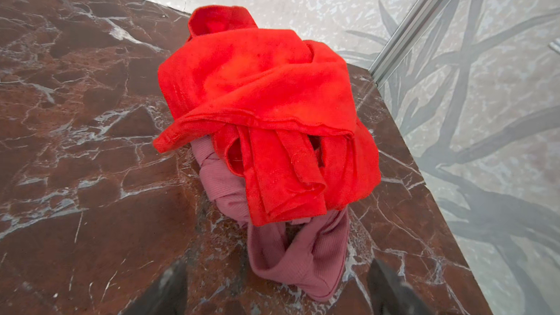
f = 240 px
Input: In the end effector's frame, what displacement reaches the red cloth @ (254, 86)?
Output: Getting the fingertips onto the red cloth @ (254, 86) requires moving 0.5 inches to the left, 1.3 inches up and 4.6 inches forward.
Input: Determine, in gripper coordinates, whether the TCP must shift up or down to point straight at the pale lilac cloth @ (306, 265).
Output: To aim directly at the pale lilac cloth @ (306, 265), the end effector must shift, in its own frame, down.
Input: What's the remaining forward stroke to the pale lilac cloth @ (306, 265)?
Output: In the pointing direction, the distance still to close between the jaws and the pale lilac cloth @ (306, 265) is 2.3 inches.
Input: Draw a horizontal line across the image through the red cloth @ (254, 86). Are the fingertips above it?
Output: No.
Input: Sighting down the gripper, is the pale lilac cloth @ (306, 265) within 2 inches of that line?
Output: No.
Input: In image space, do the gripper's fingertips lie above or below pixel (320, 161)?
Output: The gripper's fingertips appear below pixel (320, 161) in the camera image.
